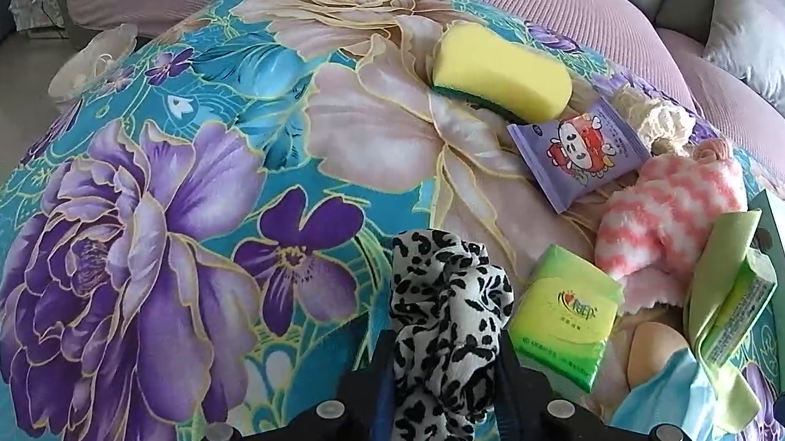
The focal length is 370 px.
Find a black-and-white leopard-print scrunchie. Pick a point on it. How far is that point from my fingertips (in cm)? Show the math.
Where the fingertips would meet: at (439, 343), depth ≈ 13.1 cm
Black-and-white leopard-print scrunchie: at (449, 310), depth ≈ 10.2 cm
Ahead = object depth − fingertip depth = 10.2 − 13.1 = -2.9 cm
Right of the fingertips ≈ 0.3 cm
Down from the fingertips ≈ -1.7 cm
Straight-line distance = √(ahead² + right² + down²) = √((-2.9)² + 0.3² + (-1.7)²) = 3.4 cm
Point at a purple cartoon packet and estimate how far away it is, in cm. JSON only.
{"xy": [572, 156], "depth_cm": 21.3}
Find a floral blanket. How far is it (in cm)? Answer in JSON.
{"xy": [181, 261], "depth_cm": 14.4}
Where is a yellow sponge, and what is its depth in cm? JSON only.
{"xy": [479, 67], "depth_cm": 21.9}
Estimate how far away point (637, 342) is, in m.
0.173
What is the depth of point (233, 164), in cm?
17.8
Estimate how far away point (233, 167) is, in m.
0.178
